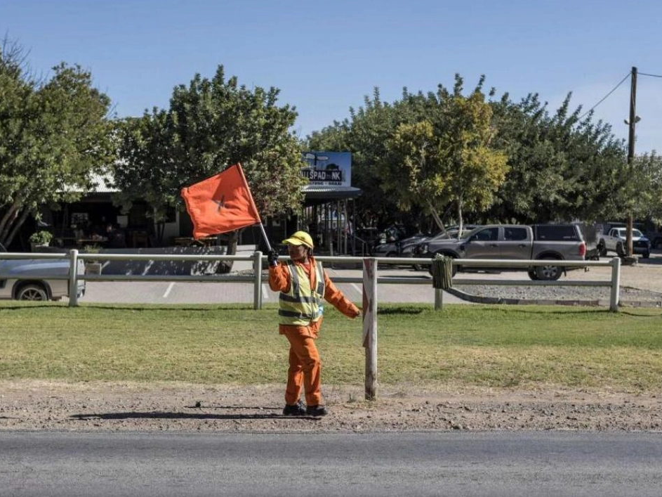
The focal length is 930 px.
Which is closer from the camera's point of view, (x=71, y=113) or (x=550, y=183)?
(x=71, y=113)

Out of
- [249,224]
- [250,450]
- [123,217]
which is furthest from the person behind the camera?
[123,217]

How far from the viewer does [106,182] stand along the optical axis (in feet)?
106

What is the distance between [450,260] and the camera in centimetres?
1649

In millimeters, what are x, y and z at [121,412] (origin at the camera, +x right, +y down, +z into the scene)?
(-2019, 1580, 8881)

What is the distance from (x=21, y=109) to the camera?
92.6 feet

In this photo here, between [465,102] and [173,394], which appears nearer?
[173,394]

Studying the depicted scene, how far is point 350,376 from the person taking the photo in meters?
11.0

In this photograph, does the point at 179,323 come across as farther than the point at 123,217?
No

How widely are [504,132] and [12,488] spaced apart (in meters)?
35.9

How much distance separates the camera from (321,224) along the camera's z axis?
51894 mm

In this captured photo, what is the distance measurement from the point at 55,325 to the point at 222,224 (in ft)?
22.5

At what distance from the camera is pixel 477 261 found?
16819 mm

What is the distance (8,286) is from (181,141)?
42.9 feet

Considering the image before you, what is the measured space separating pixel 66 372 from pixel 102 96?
34.4 metres

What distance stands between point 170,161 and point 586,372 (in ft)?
70.2

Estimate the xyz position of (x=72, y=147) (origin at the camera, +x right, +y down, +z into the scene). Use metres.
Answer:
(-8.30, -3.25, 29.51)

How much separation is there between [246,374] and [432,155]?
80.5ft

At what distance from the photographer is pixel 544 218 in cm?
4235

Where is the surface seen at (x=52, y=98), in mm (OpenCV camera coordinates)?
(-8938, -4820, 29424)

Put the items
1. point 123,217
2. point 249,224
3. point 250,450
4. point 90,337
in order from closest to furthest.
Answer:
point 250,450 < point 249,224 < point 90,337 < point 123,217

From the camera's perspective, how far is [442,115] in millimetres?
35882

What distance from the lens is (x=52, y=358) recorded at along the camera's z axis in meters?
11.8
